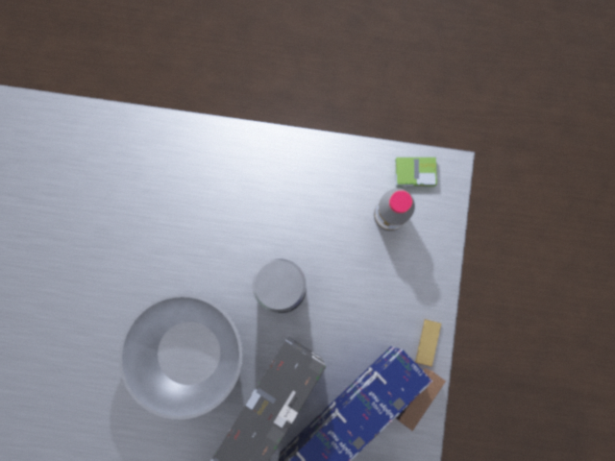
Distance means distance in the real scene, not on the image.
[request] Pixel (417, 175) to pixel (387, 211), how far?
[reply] 12 centimetres
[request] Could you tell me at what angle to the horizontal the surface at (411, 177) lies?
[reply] 0 degrees
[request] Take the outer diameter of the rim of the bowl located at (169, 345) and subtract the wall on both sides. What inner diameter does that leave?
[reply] 16 centimetres
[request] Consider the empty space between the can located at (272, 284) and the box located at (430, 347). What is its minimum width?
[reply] 19 centimetres
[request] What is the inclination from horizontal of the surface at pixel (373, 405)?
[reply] 0 degrees
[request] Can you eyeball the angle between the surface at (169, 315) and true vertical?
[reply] 42 degrees
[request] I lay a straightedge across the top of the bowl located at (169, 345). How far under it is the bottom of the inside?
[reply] 6 centimetres
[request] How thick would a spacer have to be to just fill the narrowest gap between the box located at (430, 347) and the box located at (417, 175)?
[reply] 21 centimetres
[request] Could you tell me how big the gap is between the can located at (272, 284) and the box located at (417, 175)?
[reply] 20 centimetres
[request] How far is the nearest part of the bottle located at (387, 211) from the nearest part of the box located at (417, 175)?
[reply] 2 centimetres
